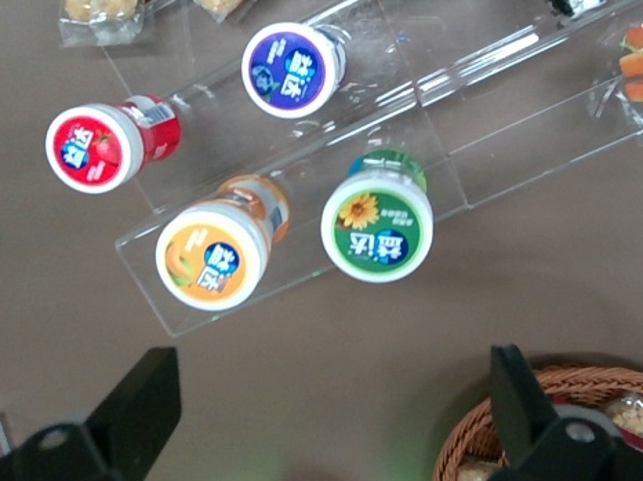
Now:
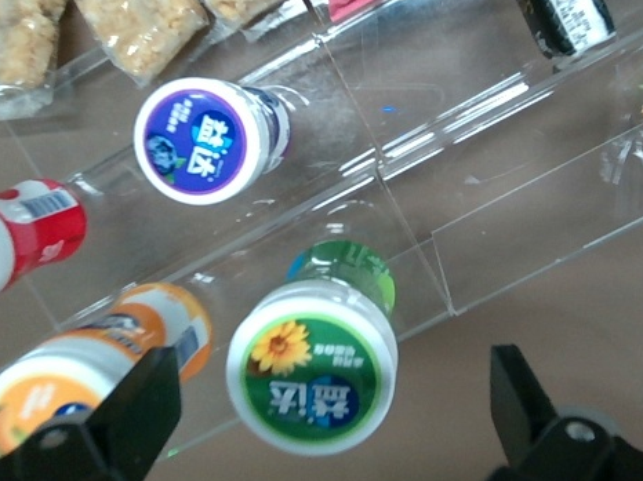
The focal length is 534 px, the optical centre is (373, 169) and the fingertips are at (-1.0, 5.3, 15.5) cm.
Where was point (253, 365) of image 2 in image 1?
[339, 222]
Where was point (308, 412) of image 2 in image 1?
[374, 254]
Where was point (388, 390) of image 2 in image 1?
[427, 241]
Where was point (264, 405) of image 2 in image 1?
[345, 248]
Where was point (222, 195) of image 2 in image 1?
[306, 111]
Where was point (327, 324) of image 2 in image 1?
[390, 196]
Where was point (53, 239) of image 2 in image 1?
[161, 141]
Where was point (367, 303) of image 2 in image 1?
[415, 187]
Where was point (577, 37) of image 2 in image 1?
[576, 3]
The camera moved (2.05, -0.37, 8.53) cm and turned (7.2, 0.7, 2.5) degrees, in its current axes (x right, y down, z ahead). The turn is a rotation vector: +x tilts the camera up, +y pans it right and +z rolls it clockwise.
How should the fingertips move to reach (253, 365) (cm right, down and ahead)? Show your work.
Match in image 1: (339, 222)
Lens distortion: small
Corrected for the turn = (339, 222) rotated by (-7.2, -0.7, -2.5) degrees = (336, 293)
Parallax in x = 336 - 253 = 83 px
Pixels from centre = 336 - 373 = -37 px
Depth = (focal length × move right - pixels from centre × move ahead) / parallax = (534 × 2.05 - (-37) × 8.53) / 83 = (1094.7 - (-315.61)) / 83 = 1410.31 / 83 = 17.0 cm
Right of the camera = (x - centre x) × depth / focal length = (253 - 373) × 17.0 / 534 = -3.8 cm
Down from the camera = (y - centre y) × depth / focal length = (365 - 169) × 17.0 / 534 = 6.2 cm
Offset = (right, down, depth) - fingertips = (-3.8, 6.2, 17.0) - (-1.0, 5.3, 15.5) = (-2.8, 0.9, 1.5) cm
Between the fingers? maybe
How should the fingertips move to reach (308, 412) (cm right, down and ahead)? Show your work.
Match in image 1: (374, 254)
Lens distortion: small
Corrected for the turn = (374, 254) rotated by (-7.2, -0.7, -2.5) degrees = (373, 325)
Parallax in y = 325 - 412 = -87 px
Pixels from centre = 325 - 169 = 156 px
Depth = (focal length × move down - pixels from centre × move ahead) / parallax = (534 × (-0.37) - 156 × 8.53) / (-87) = (-197.58 - 1330.68) / (-87) = -1528.26 / (-87) = 17.6 cm
Right of the camera = (x - centre x) × depth / focal length = (308 - 373) × 17.6 / 534 = -2.1 cm
Down from the camera = (y - centre y) × depth / focal length = (412 - 169) × 17.6 / 534 = 8.0 cm
Offset = (right, down, depth) - fingertips = (-2.1, 8.0, 17.6) - (-1.0, 5.3, 15.5) = (-1.1, 2.7, 2.1) cm
Between the fingers? no
